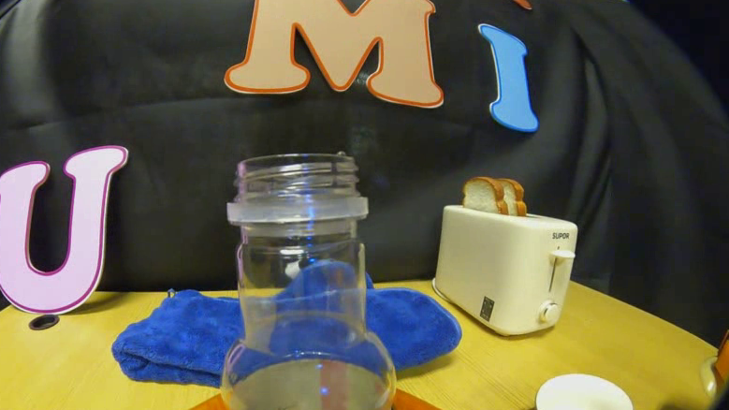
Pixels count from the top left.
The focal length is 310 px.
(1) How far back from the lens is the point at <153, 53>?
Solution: 13.0 inches.
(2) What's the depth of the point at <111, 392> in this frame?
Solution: 5.4 inches.
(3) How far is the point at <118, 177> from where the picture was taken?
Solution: 13.6 inches.
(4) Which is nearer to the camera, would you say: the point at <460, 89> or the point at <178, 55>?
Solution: The point at <178, 55>.
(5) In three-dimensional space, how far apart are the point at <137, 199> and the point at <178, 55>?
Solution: 10.6 inches.
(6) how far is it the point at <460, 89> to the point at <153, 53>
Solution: 20.8 inches.
